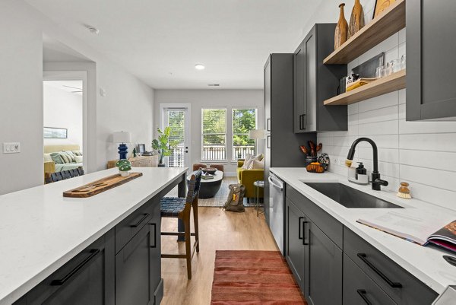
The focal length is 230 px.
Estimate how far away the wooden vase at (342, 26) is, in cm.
189.2
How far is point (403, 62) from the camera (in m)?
1.299
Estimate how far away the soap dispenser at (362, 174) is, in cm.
172.7
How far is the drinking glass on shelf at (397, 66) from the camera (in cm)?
135.4
